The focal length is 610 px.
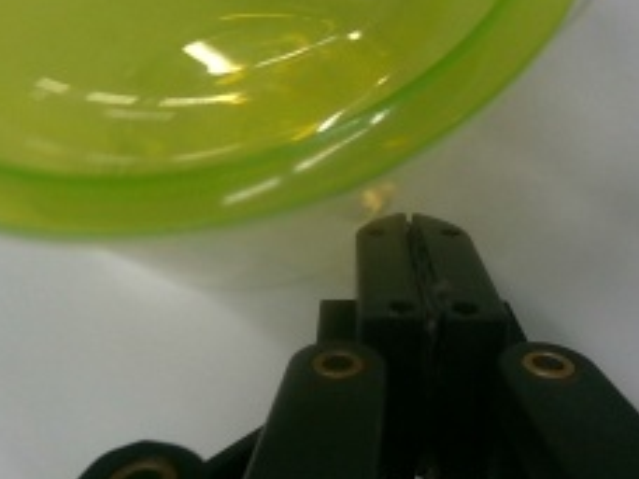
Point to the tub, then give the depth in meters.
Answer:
[175,43], 0.142 meters

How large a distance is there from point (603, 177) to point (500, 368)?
2.97 inches

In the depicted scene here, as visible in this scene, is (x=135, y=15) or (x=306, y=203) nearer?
(x=306, y=203)

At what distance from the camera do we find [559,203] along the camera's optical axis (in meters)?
0.13

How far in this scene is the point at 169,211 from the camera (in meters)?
0.11

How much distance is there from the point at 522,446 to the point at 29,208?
0.10m

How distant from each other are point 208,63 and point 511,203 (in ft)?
0.24

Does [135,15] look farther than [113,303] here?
Yes

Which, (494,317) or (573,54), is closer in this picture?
(494,317)

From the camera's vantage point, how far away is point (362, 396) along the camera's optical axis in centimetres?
6.5

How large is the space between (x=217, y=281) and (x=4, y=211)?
45mm

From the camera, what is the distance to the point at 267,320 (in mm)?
122

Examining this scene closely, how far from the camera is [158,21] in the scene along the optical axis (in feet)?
0.48

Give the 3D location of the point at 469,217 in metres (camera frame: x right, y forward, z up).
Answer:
(0.032, 0.127, 0.005)

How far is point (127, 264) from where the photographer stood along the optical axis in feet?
0.41

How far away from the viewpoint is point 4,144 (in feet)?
0.43

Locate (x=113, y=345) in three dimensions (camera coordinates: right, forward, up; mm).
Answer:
(-41, 124, -21)

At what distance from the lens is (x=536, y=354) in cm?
7.2
